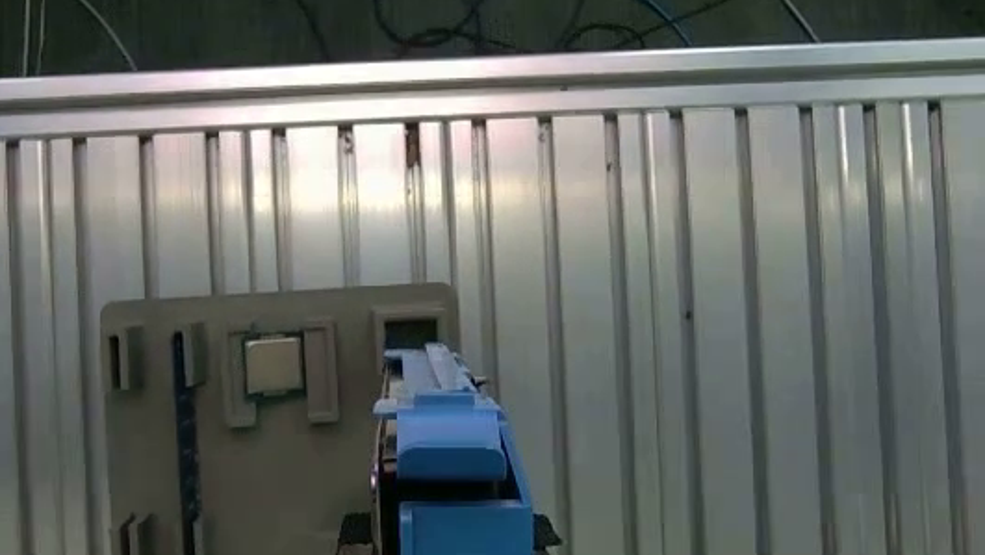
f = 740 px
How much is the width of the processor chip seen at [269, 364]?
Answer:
3.1 centimetres.
